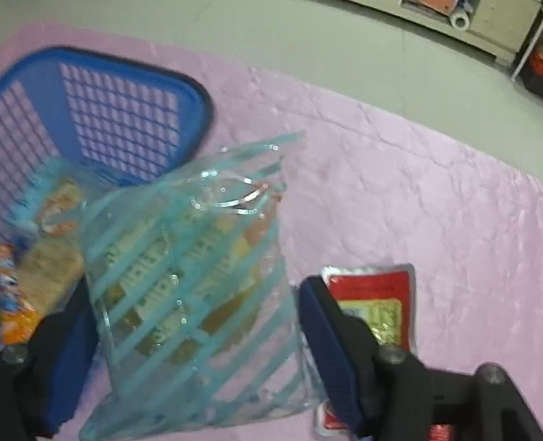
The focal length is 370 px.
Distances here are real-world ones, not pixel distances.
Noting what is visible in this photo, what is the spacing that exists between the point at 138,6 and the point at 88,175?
123.6cm

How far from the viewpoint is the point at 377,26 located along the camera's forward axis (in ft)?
4.168

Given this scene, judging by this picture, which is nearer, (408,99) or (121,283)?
(121,283)

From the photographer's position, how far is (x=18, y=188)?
0.911 feet

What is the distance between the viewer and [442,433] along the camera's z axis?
9.55 inches

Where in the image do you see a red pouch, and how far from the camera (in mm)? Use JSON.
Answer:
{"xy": [373, 297], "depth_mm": 296}

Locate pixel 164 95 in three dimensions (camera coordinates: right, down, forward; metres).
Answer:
(-0.070, -0.083, 0.230)

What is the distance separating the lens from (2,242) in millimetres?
267

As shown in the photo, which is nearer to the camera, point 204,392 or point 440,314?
point 204,392

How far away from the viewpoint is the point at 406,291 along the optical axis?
30.1cm

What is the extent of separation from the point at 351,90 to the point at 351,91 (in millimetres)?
11

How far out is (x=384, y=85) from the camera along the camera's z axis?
1.108 meters

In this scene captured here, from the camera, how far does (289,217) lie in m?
0.330

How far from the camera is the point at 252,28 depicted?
116.5 cm

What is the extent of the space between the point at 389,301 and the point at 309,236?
0.294 feet

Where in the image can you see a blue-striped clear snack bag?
(194,293)

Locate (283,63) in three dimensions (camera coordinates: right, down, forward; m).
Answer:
(0.048, -0.484, 1.090)

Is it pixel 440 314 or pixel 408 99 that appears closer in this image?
pixel 440 314

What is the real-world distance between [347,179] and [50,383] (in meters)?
0.328
